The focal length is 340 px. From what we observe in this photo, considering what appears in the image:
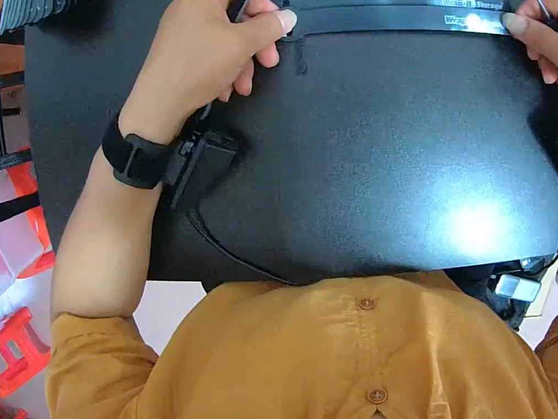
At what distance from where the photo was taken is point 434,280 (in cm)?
36.7

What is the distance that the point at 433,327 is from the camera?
223 mm

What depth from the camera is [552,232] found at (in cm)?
25.1

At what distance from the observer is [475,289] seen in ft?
1.49

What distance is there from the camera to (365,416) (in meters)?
0.19
